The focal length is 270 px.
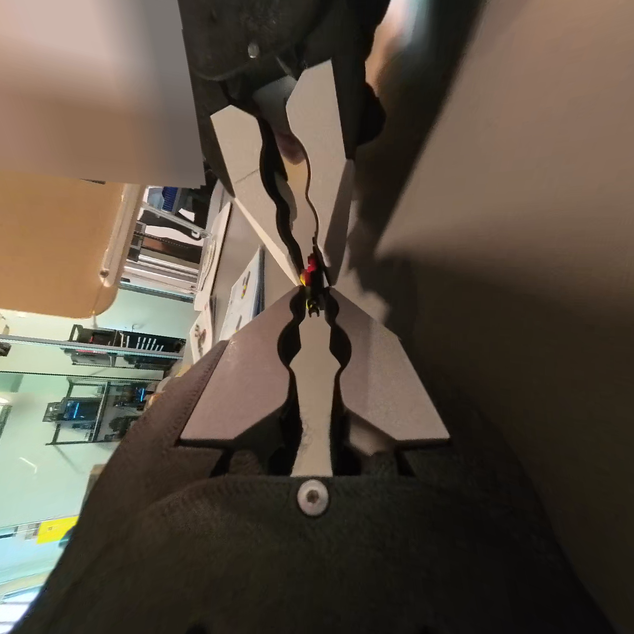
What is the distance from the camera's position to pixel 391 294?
138 mm

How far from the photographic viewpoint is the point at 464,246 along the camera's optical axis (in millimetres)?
110

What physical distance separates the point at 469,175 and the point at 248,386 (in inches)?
4.89

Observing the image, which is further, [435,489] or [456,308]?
[456,308]

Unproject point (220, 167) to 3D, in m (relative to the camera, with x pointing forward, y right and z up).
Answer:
(0.145, -0.053, 0.082)

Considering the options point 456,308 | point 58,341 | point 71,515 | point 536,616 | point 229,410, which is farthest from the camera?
point 71,515

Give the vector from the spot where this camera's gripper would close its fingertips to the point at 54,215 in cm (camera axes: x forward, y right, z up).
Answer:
(30.2, -44.7, 15.9)

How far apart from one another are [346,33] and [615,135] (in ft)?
0.356

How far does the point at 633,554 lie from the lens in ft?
0.200

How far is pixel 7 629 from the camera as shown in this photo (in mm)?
3843

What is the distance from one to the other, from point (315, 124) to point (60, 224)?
0.548m

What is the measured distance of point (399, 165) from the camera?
153mm

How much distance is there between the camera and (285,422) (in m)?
0.071

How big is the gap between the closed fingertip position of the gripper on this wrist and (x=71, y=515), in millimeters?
7108

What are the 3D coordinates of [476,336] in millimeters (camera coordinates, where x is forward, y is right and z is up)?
(99, 59, -7)

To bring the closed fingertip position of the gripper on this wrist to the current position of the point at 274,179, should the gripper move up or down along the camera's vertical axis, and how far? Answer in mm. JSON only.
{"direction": "up", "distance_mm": 65}

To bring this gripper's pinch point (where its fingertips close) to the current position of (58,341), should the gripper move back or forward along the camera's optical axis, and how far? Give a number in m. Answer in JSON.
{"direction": "forward", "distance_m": 2.943}

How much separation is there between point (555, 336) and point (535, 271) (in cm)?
2.2

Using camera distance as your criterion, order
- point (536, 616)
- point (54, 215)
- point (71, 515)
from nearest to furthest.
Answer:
point (536, 616)
point (54, 215)
point (71, 515)

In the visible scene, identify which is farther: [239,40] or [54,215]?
[54,215]

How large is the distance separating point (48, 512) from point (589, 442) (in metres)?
7.165

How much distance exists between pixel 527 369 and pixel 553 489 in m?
0.033

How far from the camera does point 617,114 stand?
79 mm

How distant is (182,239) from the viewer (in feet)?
10.562

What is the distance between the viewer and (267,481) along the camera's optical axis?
5.2cm

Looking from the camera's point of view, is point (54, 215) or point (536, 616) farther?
point (54, 215)

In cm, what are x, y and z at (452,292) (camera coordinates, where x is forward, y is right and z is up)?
(11.0, 5.6, 1.0)
